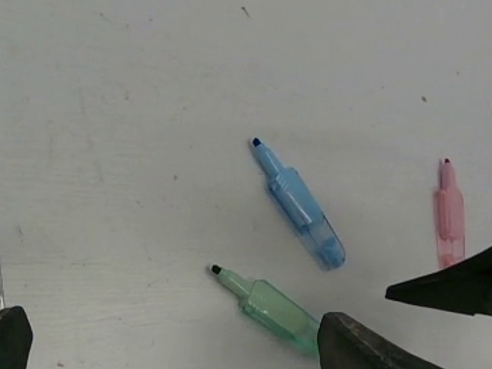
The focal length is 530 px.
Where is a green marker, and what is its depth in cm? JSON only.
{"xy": [264, 304], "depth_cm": 36.8}
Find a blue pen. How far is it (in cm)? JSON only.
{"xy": [286, 186], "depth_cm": 39.5}
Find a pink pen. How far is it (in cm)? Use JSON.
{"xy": [449, 197], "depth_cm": 48.6}
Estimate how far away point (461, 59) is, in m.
0.556
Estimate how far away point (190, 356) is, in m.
0.346
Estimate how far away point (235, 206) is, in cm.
38.4
